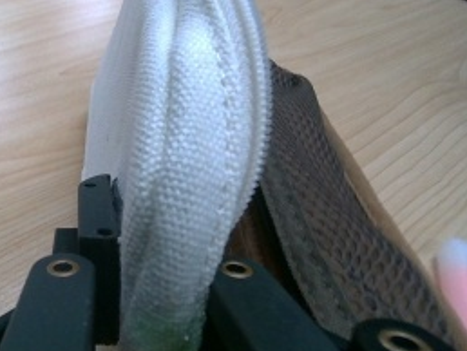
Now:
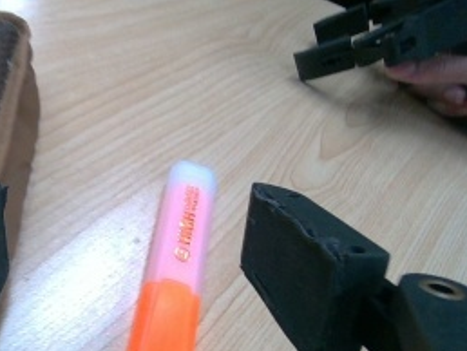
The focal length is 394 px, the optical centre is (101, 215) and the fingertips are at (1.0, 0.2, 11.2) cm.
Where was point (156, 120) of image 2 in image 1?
[396, 182]
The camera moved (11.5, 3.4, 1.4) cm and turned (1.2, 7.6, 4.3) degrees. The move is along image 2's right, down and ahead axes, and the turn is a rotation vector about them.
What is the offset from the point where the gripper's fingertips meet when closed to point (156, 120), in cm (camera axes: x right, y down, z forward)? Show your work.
Match in image 1: (396, 182)
Lens distortion: small
With the camera's turn undone = (396, 182) rotated by (-1.2, -7.6, -4.3) degrees = (318, 174)
Disparity in x = 318 - 156 = 162 px
Pixels from centre = 318 - 101 = 217 px
Depth = (focal length * move right - pixels from centre * move ahead) / disparity = (394 * 11.5 - 217 * 1.4) / 162 = (4531 - 303.8) / 162 = 4227.2 / 162 = 26.1 cm
Right of the camera = (x - centre x) * depth / focal length = (156 - 101) * 26.1 / 394 = 3.6 cm
Down from the camera = (y - centre y) * depth / focal length = (120 - 215) * 26.1 / 394 = -6.3 cm
From the fingertips = (right, down, depth) - fingertips = (3.6, -6.3, 26.1) - (1.0, 0.2, 11.2) = (2.6, -6.5, 14.9) cm
Between the fingers? no
